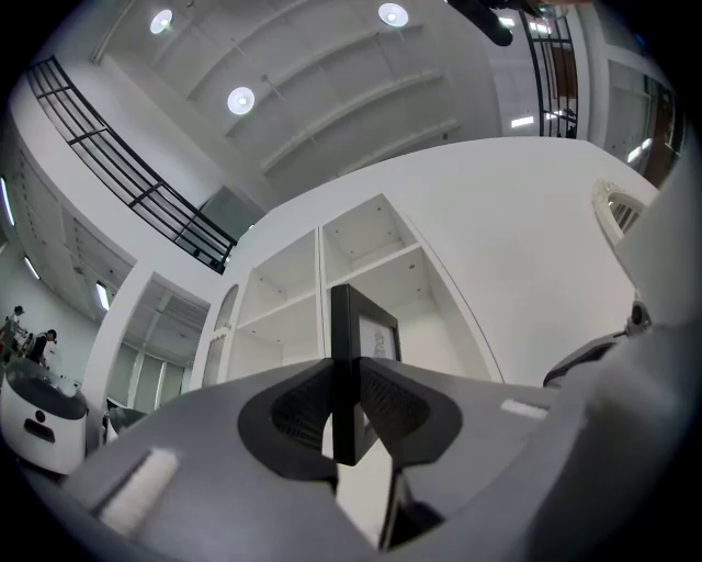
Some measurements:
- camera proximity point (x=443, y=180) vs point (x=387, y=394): point (x=387, y=394)
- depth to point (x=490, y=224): 53 cm
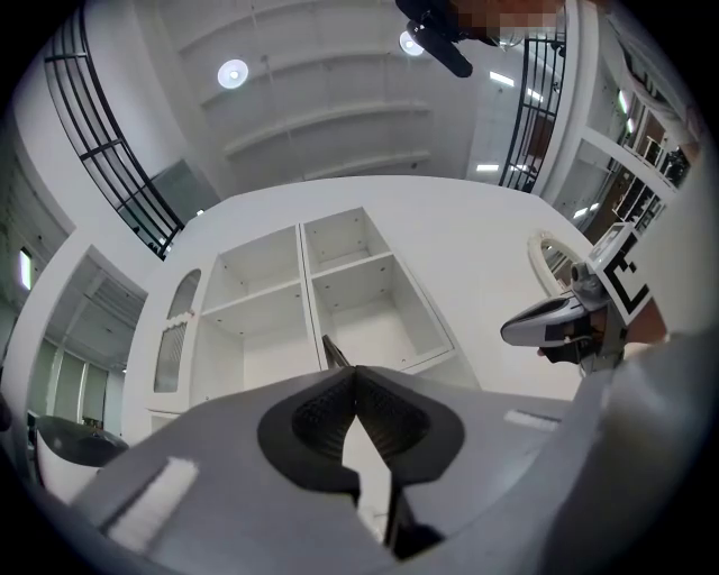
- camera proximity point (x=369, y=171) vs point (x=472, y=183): point (x=472, y=183)
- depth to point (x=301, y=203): 130 cm
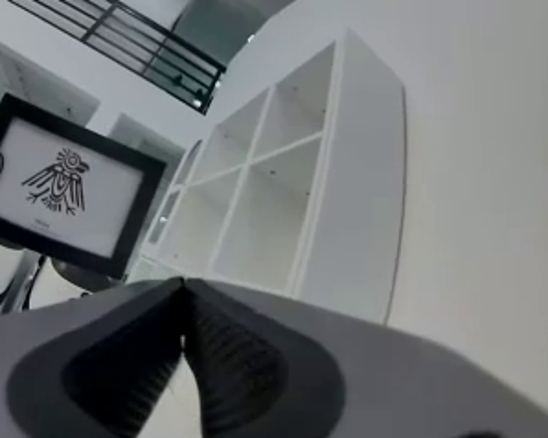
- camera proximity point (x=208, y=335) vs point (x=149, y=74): point (x=208, y=335)
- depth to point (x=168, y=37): 264 cm
